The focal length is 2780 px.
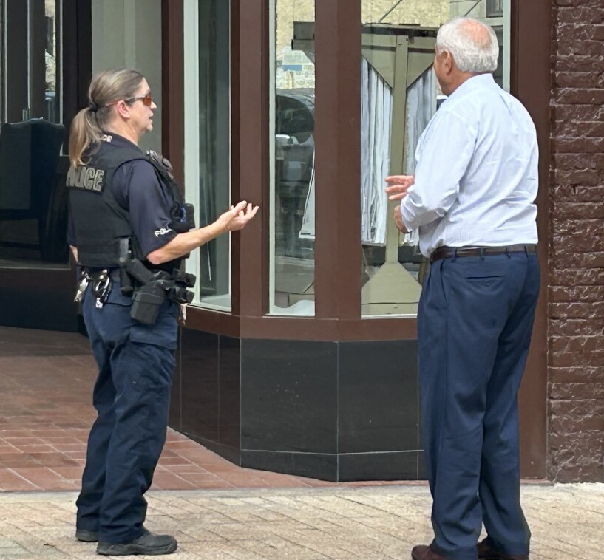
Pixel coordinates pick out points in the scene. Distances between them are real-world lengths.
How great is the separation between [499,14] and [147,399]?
3.72 meters

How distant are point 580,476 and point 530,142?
331 centimetres

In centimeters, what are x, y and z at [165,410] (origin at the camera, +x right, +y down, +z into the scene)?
(-49, 47, 1012)

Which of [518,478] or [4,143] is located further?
[4,143]

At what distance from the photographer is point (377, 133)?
13.0 m

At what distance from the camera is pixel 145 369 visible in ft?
32.5

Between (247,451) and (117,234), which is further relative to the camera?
(247,451)

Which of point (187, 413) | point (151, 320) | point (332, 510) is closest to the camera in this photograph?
point (151, 320)

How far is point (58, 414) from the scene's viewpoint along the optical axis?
51.0 feet

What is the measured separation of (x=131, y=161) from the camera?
32.0ft

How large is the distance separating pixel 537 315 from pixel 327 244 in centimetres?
101

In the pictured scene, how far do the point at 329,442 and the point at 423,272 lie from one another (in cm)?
104

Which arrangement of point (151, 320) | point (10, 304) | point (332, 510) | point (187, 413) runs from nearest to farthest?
1. point (151, 320)
2. point (332, 510)
3. point (187, 413)
4. point (10, 304)

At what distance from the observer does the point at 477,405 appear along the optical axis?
9.72 meters

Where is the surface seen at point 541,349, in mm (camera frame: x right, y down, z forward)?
(1091, 318, 12670)

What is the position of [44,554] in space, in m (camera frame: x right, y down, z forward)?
(-0.92, 0.98, 9.98)

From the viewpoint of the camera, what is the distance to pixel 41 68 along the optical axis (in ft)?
72.1

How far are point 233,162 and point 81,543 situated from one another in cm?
324

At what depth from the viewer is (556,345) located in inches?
496

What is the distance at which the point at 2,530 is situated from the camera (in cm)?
1065

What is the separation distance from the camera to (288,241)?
42.9ft

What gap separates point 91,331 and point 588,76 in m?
3.28
